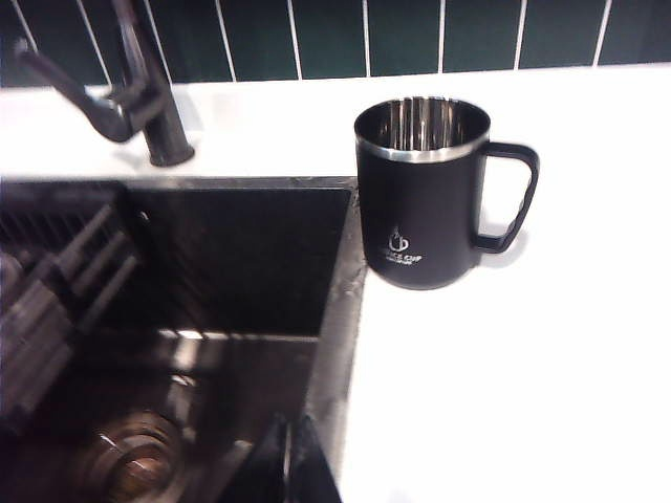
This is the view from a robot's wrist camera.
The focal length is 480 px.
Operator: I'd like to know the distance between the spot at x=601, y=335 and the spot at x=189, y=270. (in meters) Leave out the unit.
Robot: 0.408
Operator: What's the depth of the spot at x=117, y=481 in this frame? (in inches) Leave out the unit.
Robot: 19.0
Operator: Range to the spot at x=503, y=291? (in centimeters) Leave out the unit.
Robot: 33.0
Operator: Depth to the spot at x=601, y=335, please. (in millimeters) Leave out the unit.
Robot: 292
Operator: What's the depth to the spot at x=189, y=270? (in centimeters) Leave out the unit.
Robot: 53.3
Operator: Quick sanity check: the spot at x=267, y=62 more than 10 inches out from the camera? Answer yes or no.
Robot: yes
